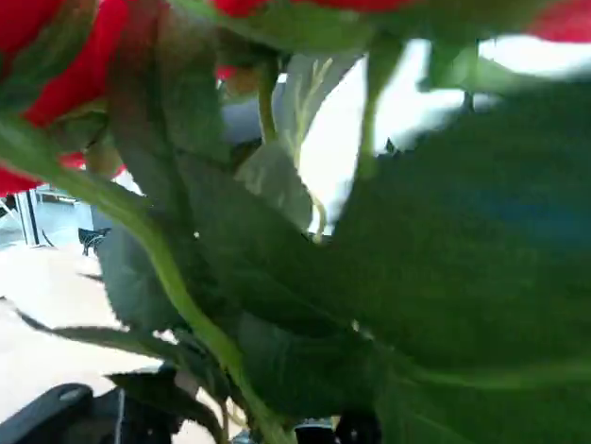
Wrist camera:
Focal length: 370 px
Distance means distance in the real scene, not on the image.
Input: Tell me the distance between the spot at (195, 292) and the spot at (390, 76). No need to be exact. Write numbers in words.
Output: Six centimetres.
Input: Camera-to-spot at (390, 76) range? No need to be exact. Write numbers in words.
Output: Seven centimetres.
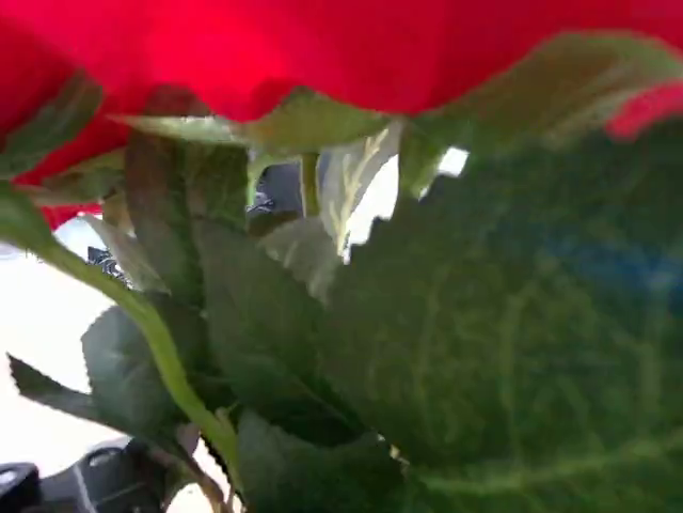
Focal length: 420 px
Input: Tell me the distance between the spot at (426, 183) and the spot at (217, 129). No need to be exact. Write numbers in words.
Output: Five centimetres.
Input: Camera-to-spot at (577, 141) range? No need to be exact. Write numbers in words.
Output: Six centimetres.
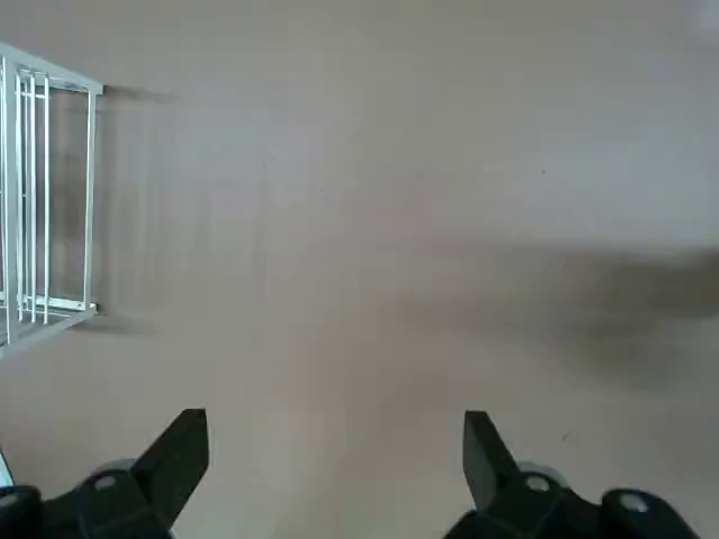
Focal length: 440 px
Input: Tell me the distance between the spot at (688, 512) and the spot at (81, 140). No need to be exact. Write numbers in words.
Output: One hundred five centimetres.
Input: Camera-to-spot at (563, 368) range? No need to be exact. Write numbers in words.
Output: Sixty-four centimetres.
